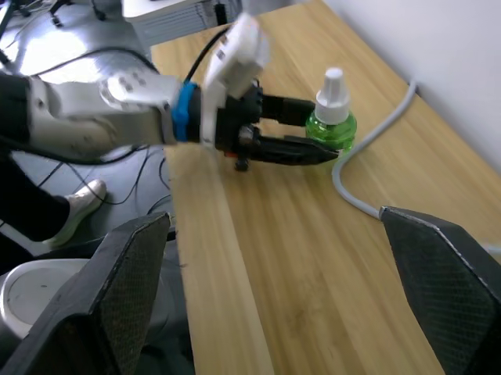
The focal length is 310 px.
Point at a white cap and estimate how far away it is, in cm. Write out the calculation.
Location: (333, 98)
Opposite edges: (330, 124), (335, 68)
Size in pixels = √((335 − 330)² + (124 − 68)²) = 56 px
Real size ≈ 4.8 cm
Distance from the camera = focal length × real size ÷ size in pixels = 310 × 4.8 ÷ 56 = 26.6 cm
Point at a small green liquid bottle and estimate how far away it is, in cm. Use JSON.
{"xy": [331, 125], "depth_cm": 27.6}
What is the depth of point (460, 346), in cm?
6.6
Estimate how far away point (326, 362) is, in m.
0.197
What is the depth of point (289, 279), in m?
0.231
